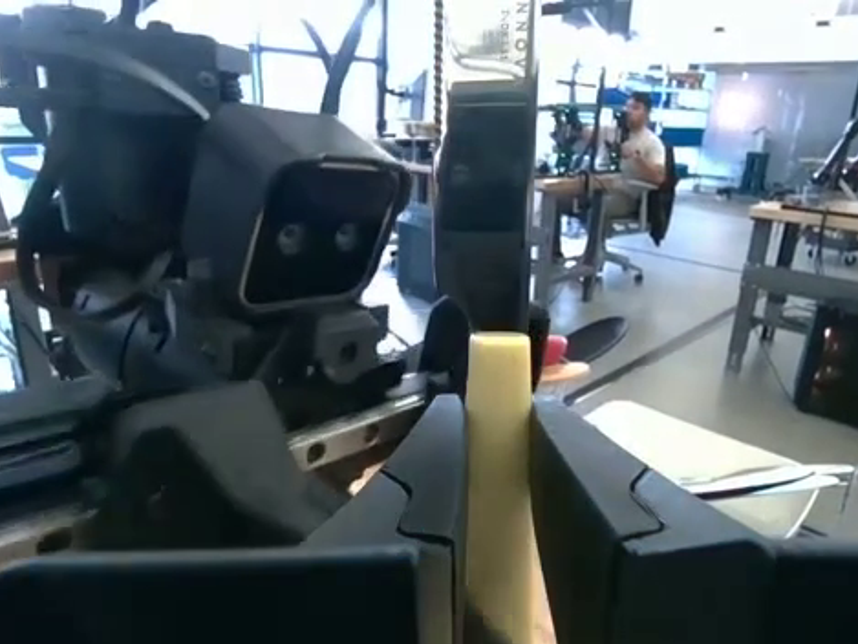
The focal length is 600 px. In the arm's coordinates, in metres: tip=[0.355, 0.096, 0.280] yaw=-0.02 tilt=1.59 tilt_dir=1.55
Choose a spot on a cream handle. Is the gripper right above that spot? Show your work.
Cream handle: pixel (498, 396)
Where the gripper would land: (508, 427)
Offset right in the image ≈ -0.003 m
Offset up in the image ≈ -0.006 m (as if seen from straight overhead; perspective puts the point's pixel above the landing spot)
Image right, in the arm's axes = (cos(yaw), sin(yaw)) = (cos(-0.02), sin(-0.02)) = (1.000, -0.020)
Image up, in the arm's axes = (-sin(yaw), cos(yaw)) = (0.020, 1.000)
Move = offset right × image right + offset up × image up = -0.003 × (1.000, -0.020) + (-0.006) × (0.020, 1.000) = (-0.003, -0.006) m
Goal = tip + move = (0.355, 0.096) + (-0.003, -0.006) = (0.352, 0.090) m
Distance to move = √((-0.003)² + (-0.006)²) = 0.007 m
Lined up (within 0.02 m)? 0.007 < 0.02, so yes
